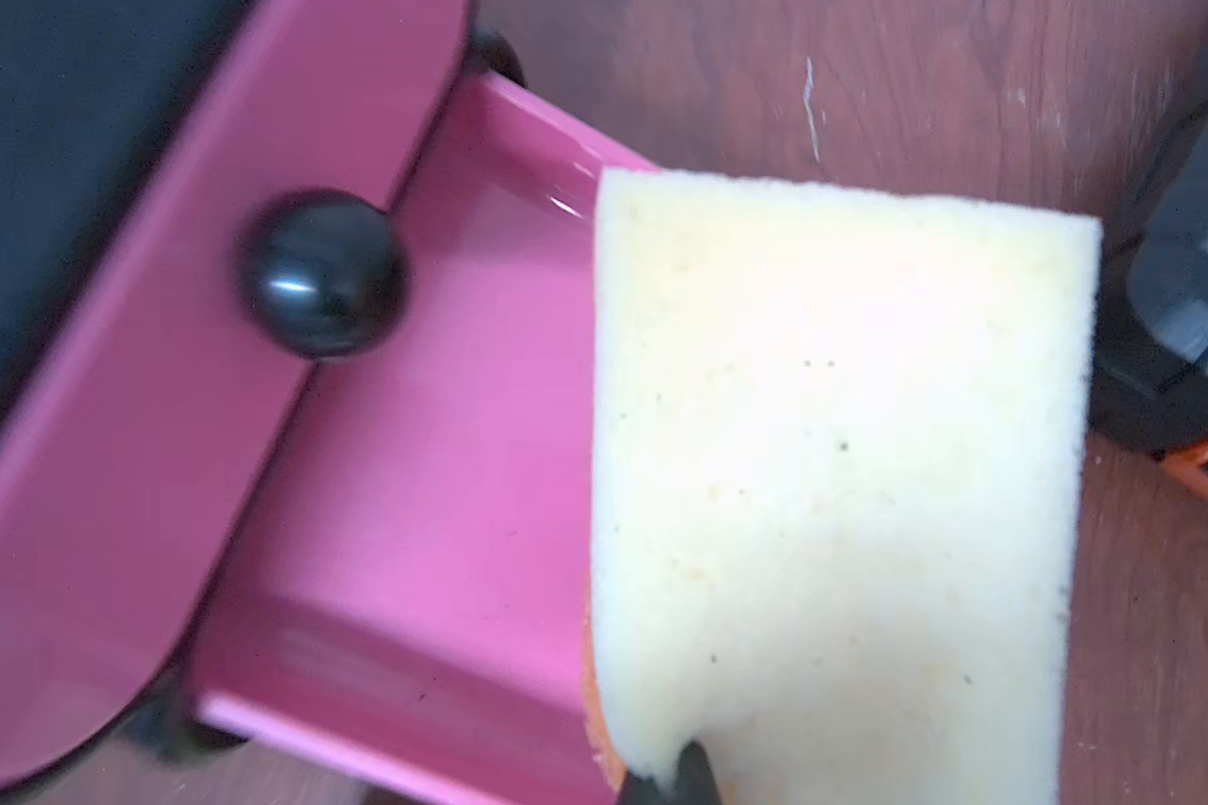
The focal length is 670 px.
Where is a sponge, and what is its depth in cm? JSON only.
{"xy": [847, 343], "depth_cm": 8.7}
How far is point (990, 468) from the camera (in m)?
0.09
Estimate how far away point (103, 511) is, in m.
0.11
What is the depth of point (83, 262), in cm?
10.2
